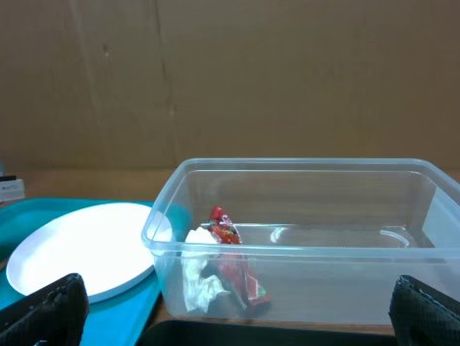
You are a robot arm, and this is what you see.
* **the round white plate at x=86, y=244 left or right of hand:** left
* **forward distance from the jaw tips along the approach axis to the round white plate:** 26.3 cm
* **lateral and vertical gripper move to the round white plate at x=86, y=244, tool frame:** left: 19.7 cm, then down: 18.1 cm
